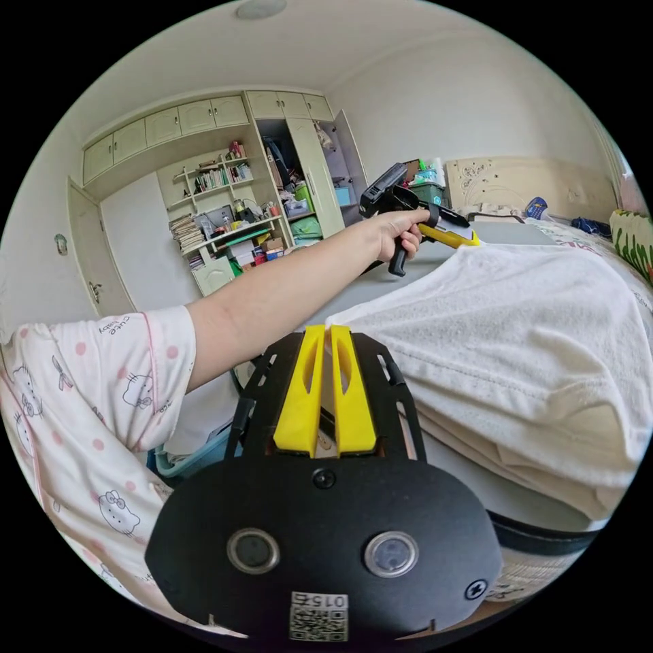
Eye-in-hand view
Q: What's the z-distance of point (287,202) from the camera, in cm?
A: 284.1 centimeters
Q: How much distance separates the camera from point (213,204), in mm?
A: 2599 millimeters
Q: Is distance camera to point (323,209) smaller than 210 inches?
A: yes
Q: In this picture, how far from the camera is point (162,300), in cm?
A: 264.2 centimeters
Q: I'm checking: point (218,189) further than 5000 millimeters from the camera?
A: no
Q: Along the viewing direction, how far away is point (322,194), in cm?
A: 299.7 centimeters
